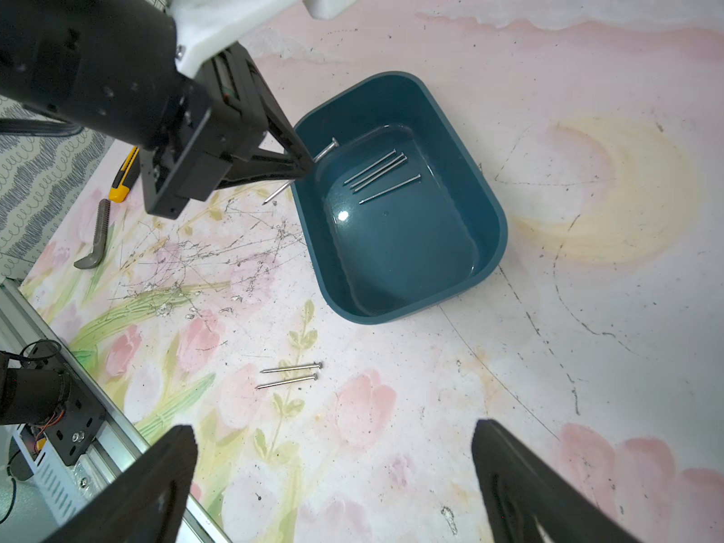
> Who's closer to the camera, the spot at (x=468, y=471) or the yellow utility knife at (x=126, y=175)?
I'd say the spot at (x=468, y=471).
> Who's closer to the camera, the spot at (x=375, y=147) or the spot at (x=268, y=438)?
I'd say the spot at (x=268, y=438).
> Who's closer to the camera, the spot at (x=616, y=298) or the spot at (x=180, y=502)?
I'd say the spot at (x=180, y=502).
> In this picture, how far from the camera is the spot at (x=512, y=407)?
Maybe 27.3 centimetres.
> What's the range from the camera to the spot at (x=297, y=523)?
Maybe 28.2 centimetres.
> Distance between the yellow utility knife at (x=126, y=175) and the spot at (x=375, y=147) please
Straight line: 43.3 centimetres.
